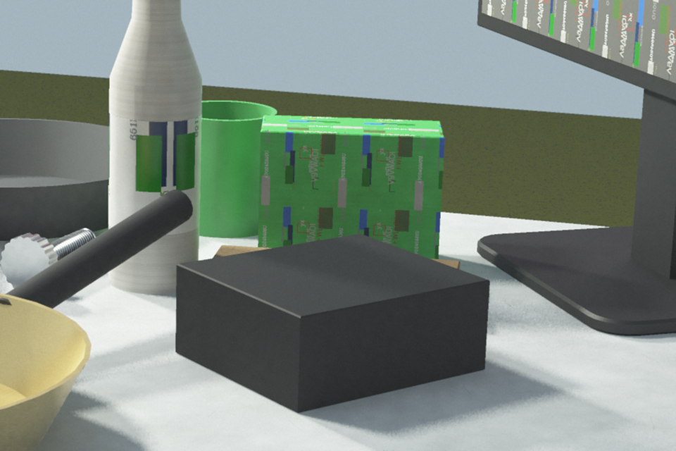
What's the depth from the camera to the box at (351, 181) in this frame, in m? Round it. 1.3
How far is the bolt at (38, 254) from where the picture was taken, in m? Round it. 1.2
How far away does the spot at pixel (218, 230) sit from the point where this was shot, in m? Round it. 1.4
